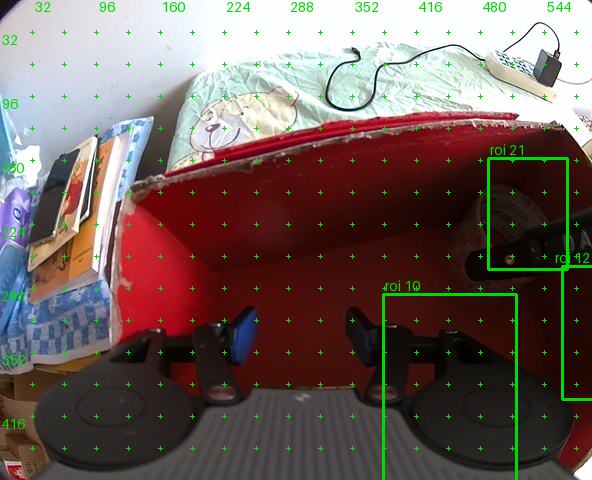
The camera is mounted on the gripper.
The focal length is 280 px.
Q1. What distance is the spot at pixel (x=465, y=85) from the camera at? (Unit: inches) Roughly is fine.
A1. 12 inches

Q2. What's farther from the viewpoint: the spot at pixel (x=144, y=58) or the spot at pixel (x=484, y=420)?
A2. the spot at pixel (x=144, y=58)

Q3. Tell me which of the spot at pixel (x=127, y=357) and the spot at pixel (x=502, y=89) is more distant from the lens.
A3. the spot at pixel (x=502, y=89)

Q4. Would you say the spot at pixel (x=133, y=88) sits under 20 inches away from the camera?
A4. yes

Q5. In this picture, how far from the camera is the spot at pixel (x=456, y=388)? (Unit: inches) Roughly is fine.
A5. 2 inches

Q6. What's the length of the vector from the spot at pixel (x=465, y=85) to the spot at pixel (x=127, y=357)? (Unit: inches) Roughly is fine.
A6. 19 inches

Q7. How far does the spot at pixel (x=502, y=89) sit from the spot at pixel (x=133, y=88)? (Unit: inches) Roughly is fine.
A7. 23 inches

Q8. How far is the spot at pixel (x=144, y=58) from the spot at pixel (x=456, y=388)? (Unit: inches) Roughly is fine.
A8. 18 inches

